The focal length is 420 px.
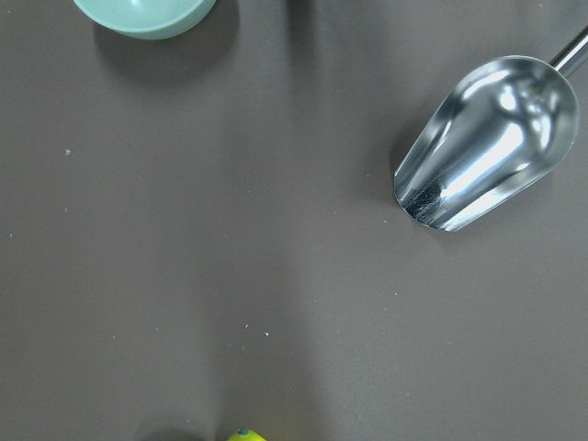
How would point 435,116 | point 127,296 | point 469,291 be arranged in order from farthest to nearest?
point 127,296 → point 469,291 → point 435,116

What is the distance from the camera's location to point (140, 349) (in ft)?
1.28

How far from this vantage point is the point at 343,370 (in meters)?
0.38

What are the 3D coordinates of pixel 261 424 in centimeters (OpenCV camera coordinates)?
(-3.0, 18.3, 38.0)

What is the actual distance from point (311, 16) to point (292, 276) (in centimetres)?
23.2

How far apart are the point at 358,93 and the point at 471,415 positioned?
0.30 meters

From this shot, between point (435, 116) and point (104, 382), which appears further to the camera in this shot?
point (104, 382)

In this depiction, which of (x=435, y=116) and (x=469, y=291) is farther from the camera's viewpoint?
(x=469, y=291)

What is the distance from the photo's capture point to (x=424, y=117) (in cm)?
37.2

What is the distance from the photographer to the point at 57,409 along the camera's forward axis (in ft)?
1.29

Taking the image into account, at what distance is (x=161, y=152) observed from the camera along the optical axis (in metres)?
0.39

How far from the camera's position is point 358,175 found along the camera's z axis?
375 millimetres

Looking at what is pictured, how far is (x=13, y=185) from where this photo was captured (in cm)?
40.0

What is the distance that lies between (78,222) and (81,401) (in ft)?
0.55

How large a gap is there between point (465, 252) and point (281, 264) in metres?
0.16

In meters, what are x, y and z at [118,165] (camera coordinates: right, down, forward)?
(-0.163, -0.049, 0.392)

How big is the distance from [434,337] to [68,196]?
0.35 metres

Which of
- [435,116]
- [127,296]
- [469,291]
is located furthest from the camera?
[127,296]

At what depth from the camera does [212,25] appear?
0.39 metres

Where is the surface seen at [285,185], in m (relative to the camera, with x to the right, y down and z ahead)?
(-0.009, -0.030, 0.380)

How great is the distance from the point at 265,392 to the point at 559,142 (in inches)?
12.67

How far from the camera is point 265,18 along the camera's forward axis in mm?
383
